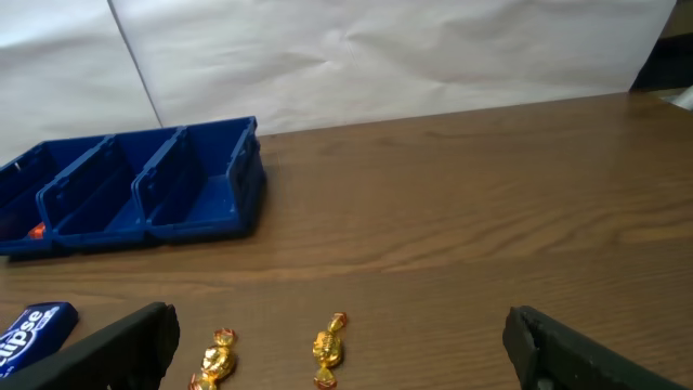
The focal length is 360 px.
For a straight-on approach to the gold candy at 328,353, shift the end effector 1.4 cm left and 14.6 cm down.
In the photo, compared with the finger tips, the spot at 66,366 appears lower.
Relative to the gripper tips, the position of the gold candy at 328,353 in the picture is lower.
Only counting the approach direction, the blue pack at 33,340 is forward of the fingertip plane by 11.0 cm.
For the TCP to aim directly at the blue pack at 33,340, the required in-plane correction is 24.3 cm left and 15.2 cm down.
